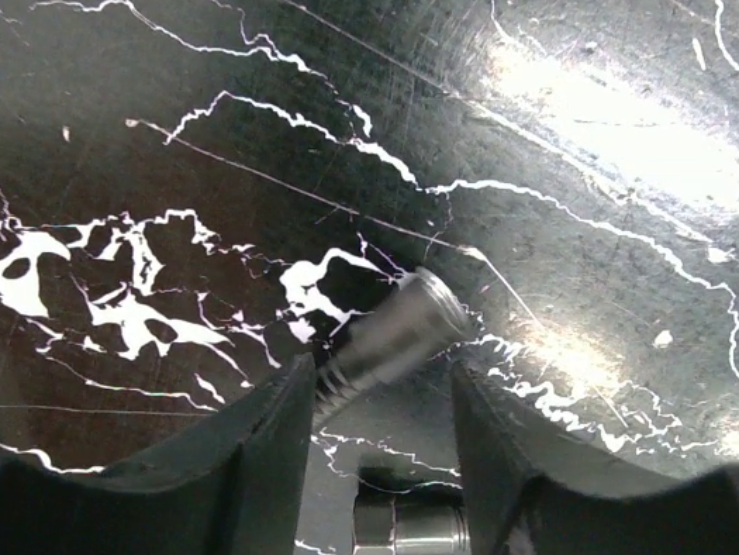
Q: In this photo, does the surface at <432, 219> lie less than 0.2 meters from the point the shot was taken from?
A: Yep.
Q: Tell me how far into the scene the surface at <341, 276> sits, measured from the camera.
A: About 0.153 meters.
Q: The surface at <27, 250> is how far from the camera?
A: About 0.156 meters.
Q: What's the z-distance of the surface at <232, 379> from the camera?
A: About 0.166 meters.
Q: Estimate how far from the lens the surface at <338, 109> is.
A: About 0.138 meters.
